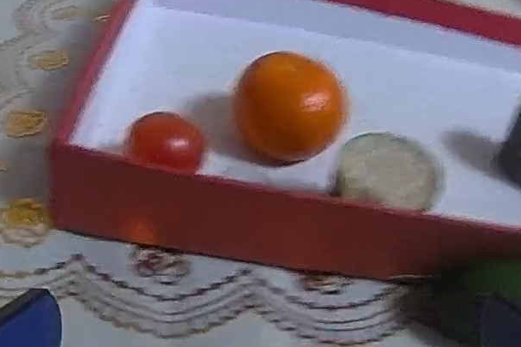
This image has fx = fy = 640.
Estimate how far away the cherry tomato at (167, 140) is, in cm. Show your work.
Actual span ≈ 2.6 cm
Endpoints: (128, 132), (205, 149)
Span in pixels = √((205 - 128)² + (149 - 132)²) = 79 px
Distance from the camera = focal length · actual span / span in pixels = 640 · 2.6 / 79 = 21.1 cm
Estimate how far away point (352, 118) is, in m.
0.28
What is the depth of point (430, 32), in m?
0.35
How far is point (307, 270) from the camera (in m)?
0.20
